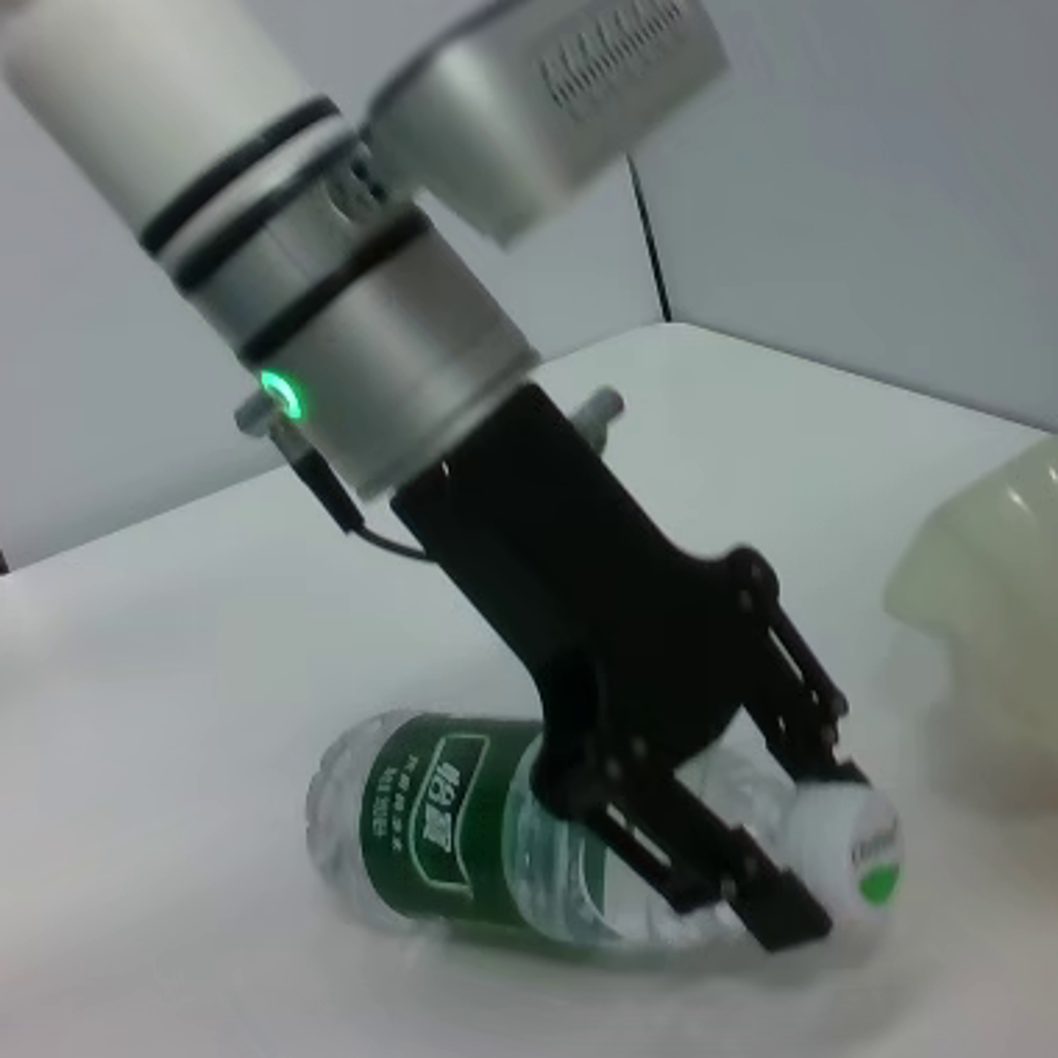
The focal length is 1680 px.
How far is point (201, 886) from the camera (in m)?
0.563
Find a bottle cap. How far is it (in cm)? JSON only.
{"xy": [842, 828], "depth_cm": 40.0}
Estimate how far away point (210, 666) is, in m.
0.717
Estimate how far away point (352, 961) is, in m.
0.505
